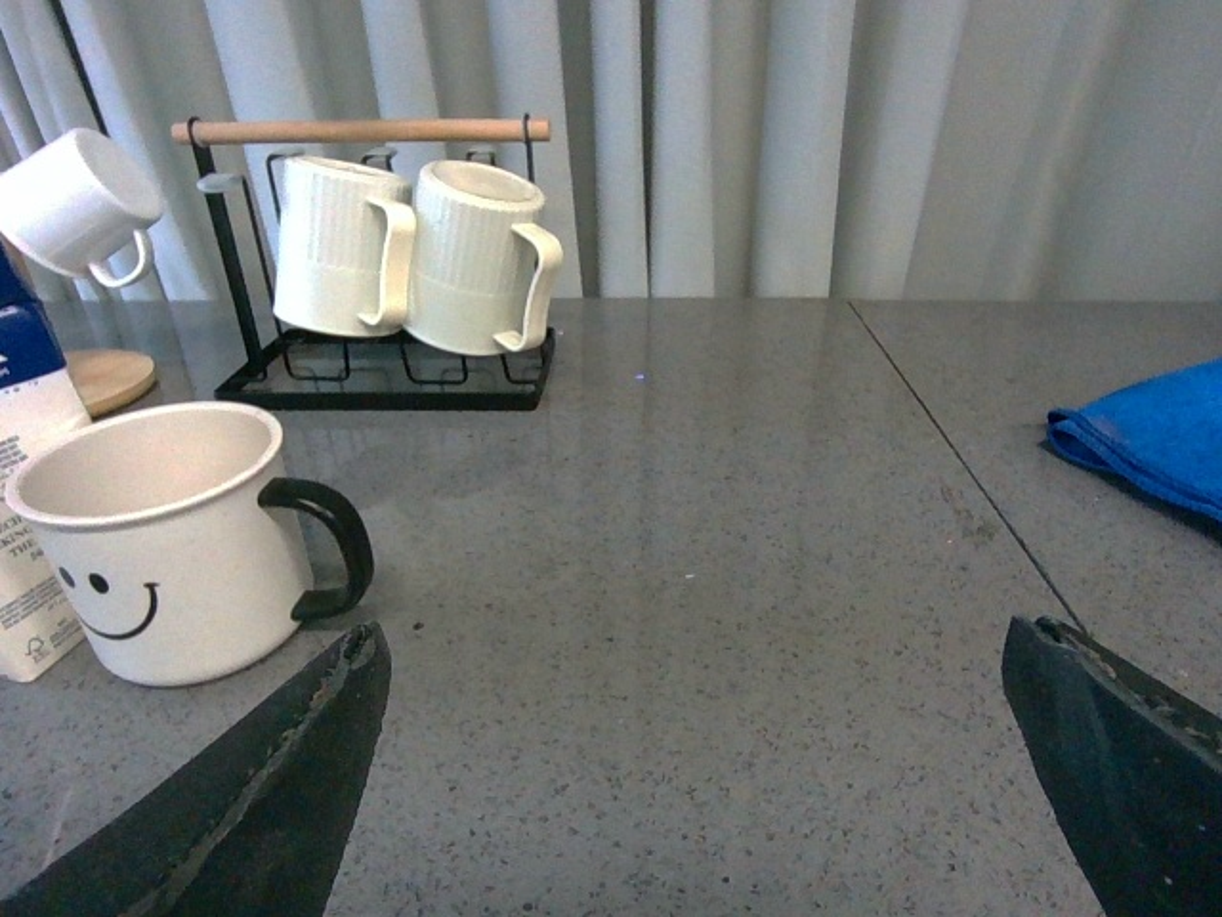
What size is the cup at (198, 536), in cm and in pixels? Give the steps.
Physical span: about 12.0 cm
Edges: (128, 414), (267, 654)
Apparent span = sqrt((267 - 128)^2 + (654 - 414)^2) = 277 px
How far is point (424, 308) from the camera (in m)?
0.473
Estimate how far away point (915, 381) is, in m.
0.567
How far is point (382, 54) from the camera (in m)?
0.635
